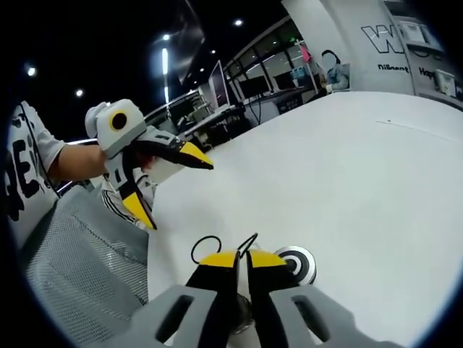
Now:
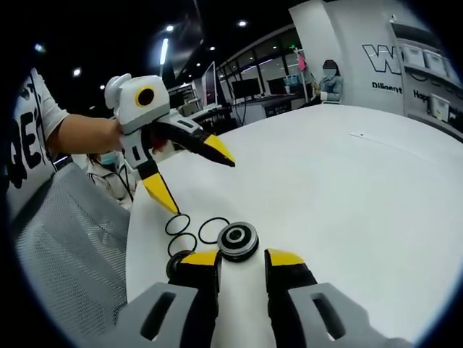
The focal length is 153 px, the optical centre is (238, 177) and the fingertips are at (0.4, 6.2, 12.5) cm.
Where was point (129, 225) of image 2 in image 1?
[148, 247]
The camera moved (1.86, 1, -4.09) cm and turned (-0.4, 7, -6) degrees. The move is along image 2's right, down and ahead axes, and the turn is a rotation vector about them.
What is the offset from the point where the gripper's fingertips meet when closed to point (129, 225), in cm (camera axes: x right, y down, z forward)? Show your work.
Same point in image 1: (148, 247)
Lens distortion: too large to triangulate
Depth by eye ≈ 23.7 cm
Right of the camera ≈ -21.5 cm
Down from the camera ≈ 9.3 cm
Offset = (right, down, depth) - fingertips = (-21.5, 9.3, 23.7) - (0.4, 6.2, 12.5) = (-21.9, 3.1, 11.2) cm
If I closed now, would that point be between the fingertips? no
